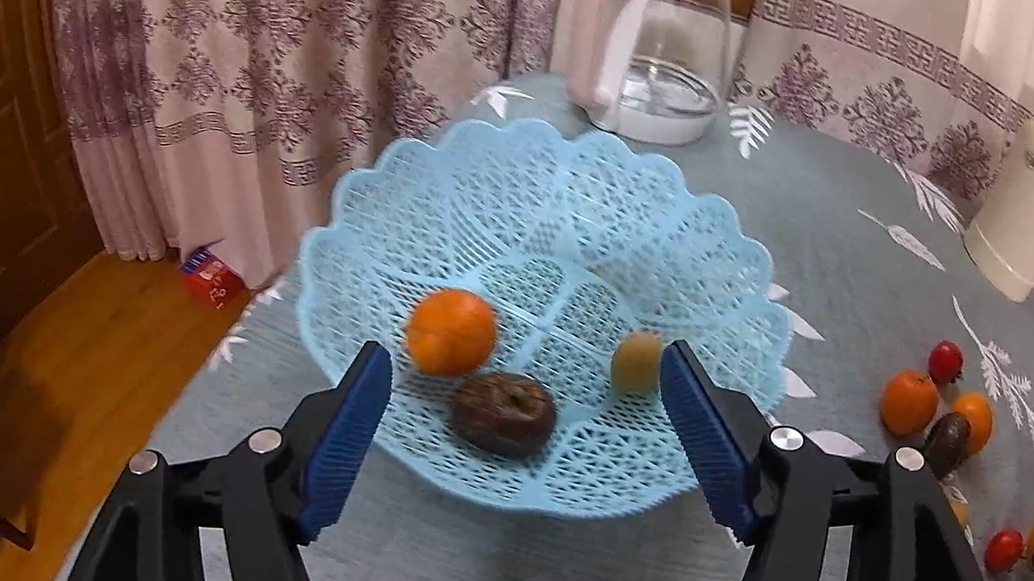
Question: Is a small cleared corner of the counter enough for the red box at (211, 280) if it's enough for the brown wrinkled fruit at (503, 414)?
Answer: No

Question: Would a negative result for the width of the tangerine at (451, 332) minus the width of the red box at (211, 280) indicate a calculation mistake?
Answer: No

